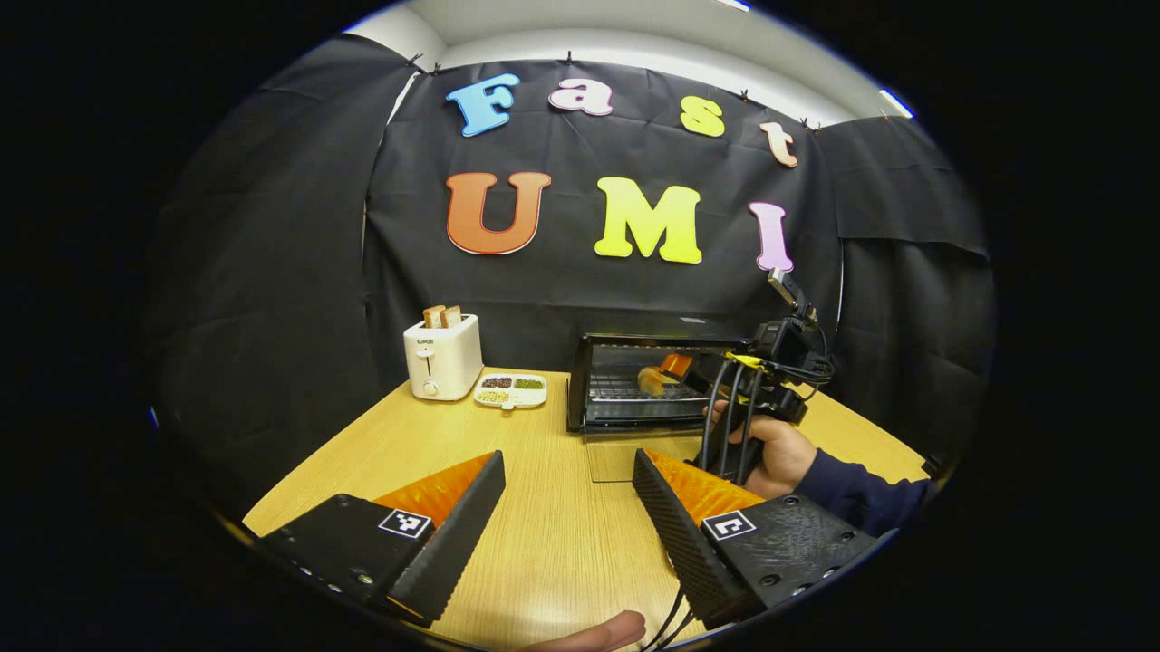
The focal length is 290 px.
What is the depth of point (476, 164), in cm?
68.4
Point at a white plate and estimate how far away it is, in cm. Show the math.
Pixel: (509, 397)
Endpoints: (474, 390), (547, 393)
Apparent size = sqrt((547 - 474)^2 + (393 - 390)^2) = 73 px
Real size: about 14.8 cm
Distance = focal length * real size / apparent size = 290 * 14.8 / 73 = 58.8 cm
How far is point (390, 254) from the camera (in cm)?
67.6
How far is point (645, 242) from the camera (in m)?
0.808
